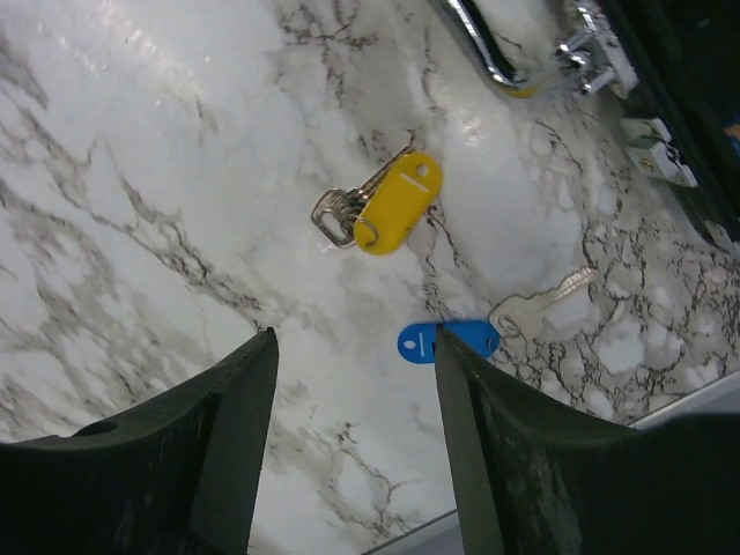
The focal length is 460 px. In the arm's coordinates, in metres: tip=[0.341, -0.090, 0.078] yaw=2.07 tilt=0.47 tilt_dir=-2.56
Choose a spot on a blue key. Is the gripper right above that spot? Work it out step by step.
Blue key: at (479, 334)
Going straight down, the gripper lands at: (365, 265)
Error right in the picture ~ 0.055 m
Error up in the picture ~ -0.036 m
Picture right, in the arm's axes = (cos(yaw), sin(yaw)) = (cos(2.07), sin(2.07)) = (-0.479, 0.878)
Picture up, in the arm's axes = (-sin(yaw), cos(yaw)) = (-0.878, -0.479)
Move = error right * picture right + error up * picture up = 0.055 * (-0.479, 0.878) + (-0.036) * (-0.878, -0.479) = (0.005, 0.066) m
New position = tip + move = (0.341, -0.090) + (0.005, 0.066) = (0.346, -0.024) m
Length of the move = sqrt(0.005**2 + 0.066**2) = 0.066 m
Lined up (within 0.02 m)? 0.066 >= 0.02, so no
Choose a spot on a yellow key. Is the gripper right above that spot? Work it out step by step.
Yellow key: at (409, 187)
Going straight down, the gripper lands at: (365, 265)
Error right in the picture ~ 0.020 m
Error up in the picture ~ 0.036 m
Picture right, in the arm's axes = (cos(yaw), sin(yaw)) = (cos(2.07), sin(2.07)) = (-0.479, 0.878)
Picture up, in the arm's axes = (-sin(yaw), cos(yaw)) = (-0.878, -0.479)
Move = error right * picture right + error up * picture up = 0.020 * (-0.479, 0.878) + 0.036 * (-0.878, -0.479) = (-0.041, 0.000) m
New position = tip + move = (0.341, -0.090) + (-0.041, 0.000) = (0.300, -0.090) m
Length of the move = sqrt((-0.041)**2 + 0.000**2) = 0.041 m
Lined up (within 0.02 m)? 0.041 >= 0.02, so no
